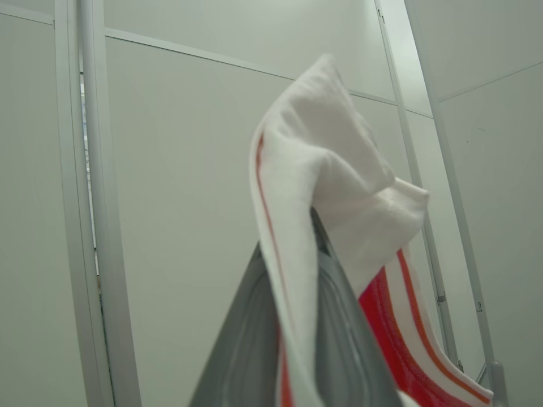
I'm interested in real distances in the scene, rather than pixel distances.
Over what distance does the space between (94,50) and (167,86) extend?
12.3 cm

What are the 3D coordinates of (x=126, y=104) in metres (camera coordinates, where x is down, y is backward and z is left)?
(-0.170, -0.495, 0.248)

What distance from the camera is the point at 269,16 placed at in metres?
0.677

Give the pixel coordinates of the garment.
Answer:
[328,157]

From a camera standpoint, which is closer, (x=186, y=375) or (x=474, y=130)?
(x=186, y=375)

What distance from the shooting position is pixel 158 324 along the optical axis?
0.473m

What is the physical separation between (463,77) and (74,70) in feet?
3.047

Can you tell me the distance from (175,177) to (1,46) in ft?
1.031

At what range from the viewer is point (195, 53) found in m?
0.569

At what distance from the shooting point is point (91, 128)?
467 mm

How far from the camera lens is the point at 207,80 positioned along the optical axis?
582mm

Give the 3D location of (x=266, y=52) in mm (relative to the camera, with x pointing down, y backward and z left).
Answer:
(-361, -655, 13)

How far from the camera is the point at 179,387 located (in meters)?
0.476

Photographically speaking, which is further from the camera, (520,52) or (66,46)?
(520,52)

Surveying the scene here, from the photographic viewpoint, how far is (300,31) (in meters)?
0.722

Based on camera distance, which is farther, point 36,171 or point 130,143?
point 130,143

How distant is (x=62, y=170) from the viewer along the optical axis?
44.2 centimetres

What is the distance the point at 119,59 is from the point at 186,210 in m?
0.287
